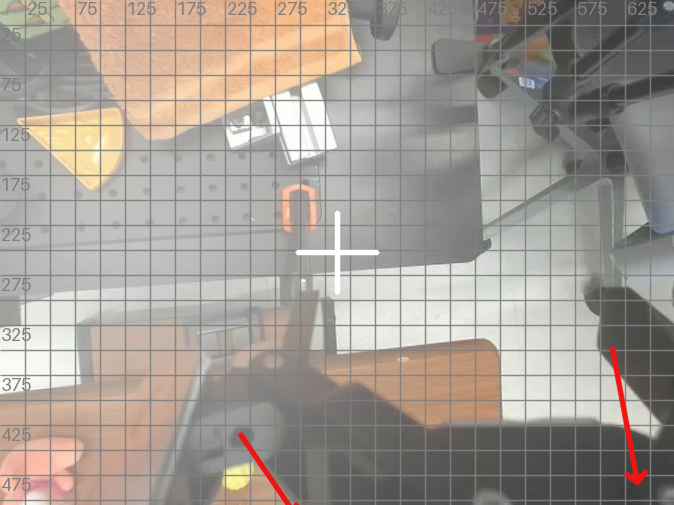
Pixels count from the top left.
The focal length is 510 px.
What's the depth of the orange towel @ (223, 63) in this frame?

375 mm

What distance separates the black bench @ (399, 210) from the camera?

472 mm

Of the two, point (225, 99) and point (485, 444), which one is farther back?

point (225, 99)

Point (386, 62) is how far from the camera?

467 mm

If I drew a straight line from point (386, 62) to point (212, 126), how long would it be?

166 mm

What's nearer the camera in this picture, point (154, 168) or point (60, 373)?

point (154, 168)

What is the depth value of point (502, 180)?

1298 mm

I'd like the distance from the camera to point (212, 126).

444 mm

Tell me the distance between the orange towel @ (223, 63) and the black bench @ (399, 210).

194 mm

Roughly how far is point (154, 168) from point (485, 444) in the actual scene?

408 mm

